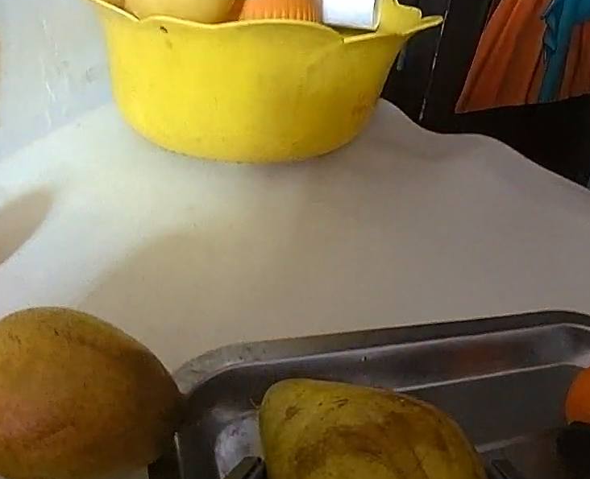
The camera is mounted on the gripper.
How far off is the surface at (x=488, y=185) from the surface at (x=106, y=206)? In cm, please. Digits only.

24.0

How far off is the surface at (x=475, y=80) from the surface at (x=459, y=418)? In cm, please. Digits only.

66.0

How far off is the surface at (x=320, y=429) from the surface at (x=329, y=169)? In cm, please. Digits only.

24.7

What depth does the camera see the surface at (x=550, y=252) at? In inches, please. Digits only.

12.7

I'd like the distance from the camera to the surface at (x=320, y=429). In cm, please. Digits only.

13.7

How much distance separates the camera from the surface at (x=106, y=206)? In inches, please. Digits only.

12.0

